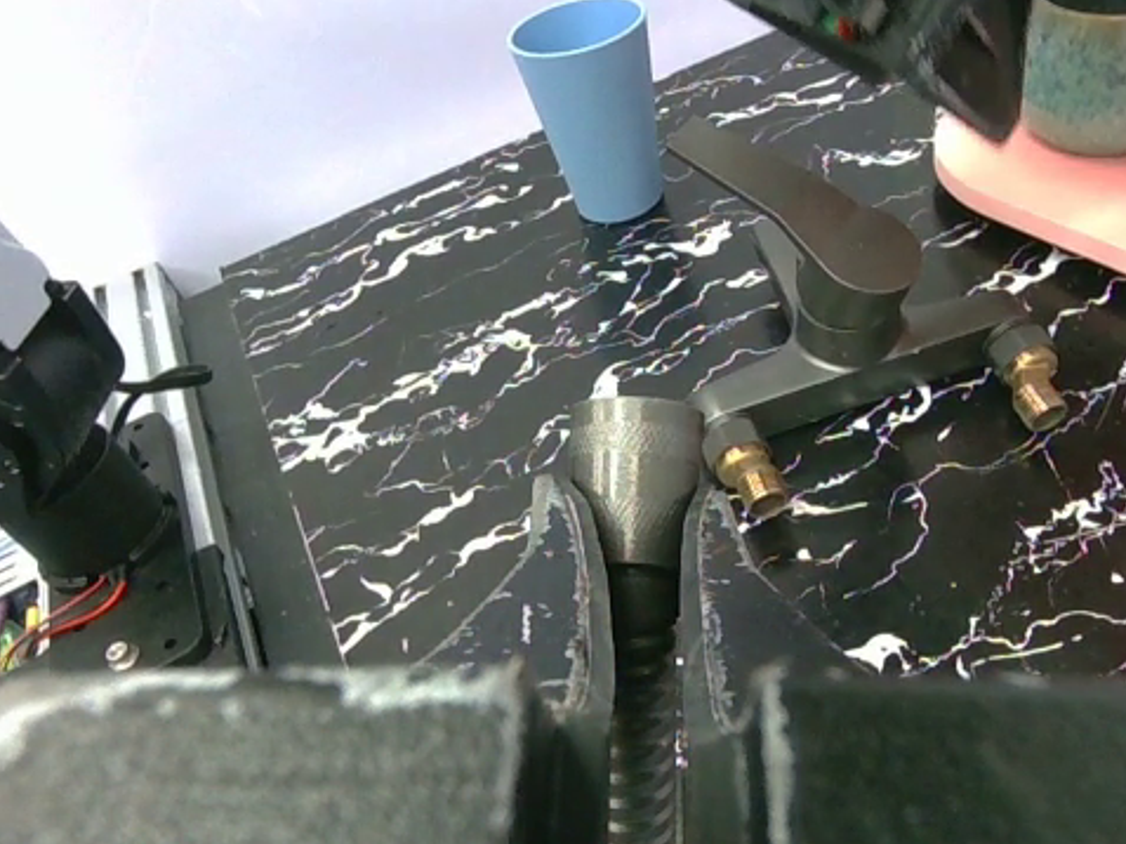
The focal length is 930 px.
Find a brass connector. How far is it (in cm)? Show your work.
Position in the image: (745, 467)
Edges: (730, 449), (781, 508)
Apparent span = sqrt((781 - 730)^2 + (508 - 449)^2) = 78 px
Physical span: about 3.5 cm
Depth = focal length * physical span / apparent span = 930 * 3.5 / 78 = 41.7 cm
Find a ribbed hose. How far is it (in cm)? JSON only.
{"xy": [641, 793], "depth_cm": 12.5}
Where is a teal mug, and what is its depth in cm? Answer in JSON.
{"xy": [1122, 31], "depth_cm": 47.0}
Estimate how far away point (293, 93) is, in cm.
68.4
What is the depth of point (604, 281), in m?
0.583
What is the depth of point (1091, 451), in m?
0.415
